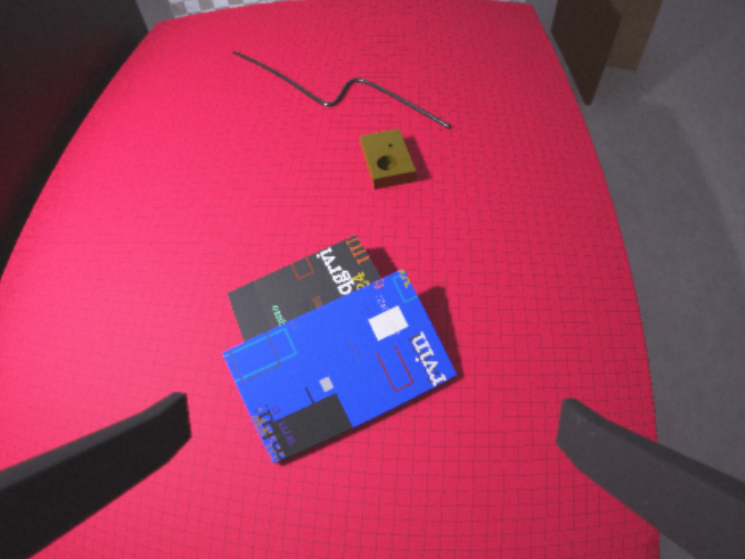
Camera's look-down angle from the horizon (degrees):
62
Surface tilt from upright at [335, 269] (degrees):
90
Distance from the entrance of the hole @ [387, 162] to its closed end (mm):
11
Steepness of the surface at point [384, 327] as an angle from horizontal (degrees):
17
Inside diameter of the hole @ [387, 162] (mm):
21
